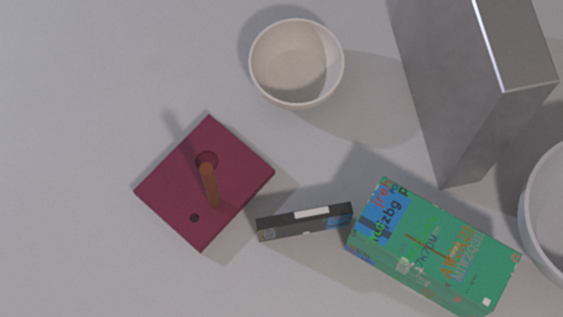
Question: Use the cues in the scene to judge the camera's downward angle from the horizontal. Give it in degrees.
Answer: 71°

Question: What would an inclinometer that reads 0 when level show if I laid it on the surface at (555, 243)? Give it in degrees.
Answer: 0°

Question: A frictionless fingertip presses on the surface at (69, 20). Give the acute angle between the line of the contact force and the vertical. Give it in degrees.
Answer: 0°

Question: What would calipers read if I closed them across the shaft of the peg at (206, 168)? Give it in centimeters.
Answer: 0.7 centimetres

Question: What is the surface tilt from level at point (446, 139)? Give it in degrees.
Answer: 90°

